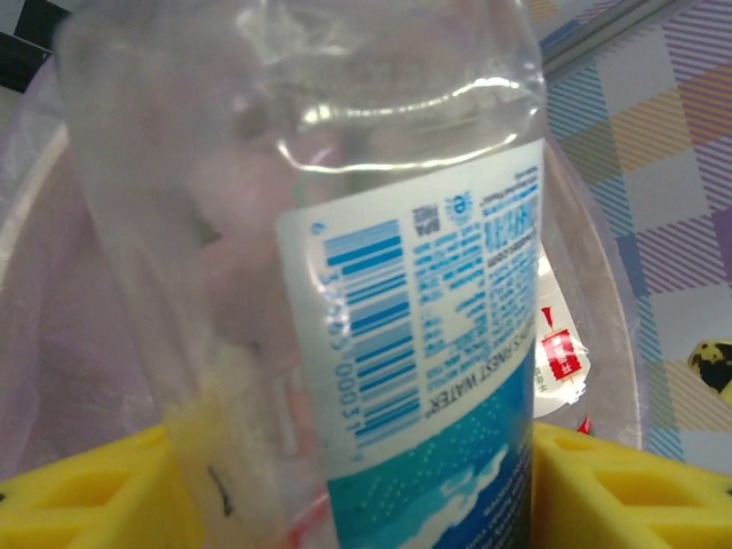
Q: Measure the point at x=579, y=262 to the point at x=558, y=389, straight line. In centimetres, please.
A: 10.4 cm
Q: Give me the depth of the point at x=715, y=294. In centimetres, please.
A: 54.5 cm
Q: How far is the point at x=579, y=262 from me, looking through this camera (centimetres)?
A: 24.3 cm
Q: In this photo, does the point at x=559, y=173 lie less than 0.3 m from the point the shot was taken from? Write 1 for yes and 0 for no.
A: 1
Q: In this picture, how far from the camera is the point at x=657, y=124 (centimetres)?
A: 60.0 cm
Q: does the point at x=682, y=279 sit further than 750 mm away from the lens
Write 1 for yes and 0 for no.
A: 0
